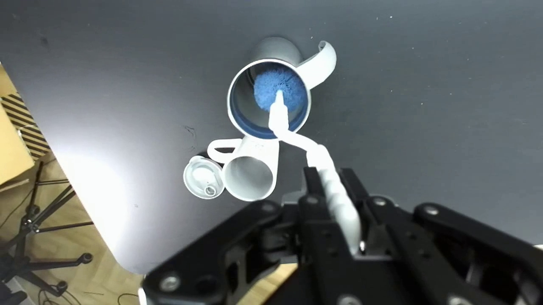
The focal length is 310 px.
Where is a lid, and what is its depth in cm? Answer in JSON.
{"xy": [204, 184], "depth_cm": 64.2}
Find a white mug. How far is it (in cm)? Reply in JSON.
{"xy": [249, 168], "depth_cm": 53.9}
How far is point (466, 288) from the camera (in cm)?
7.4
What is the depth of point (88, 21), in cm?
53.8
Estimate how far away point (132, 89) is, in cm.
58.4
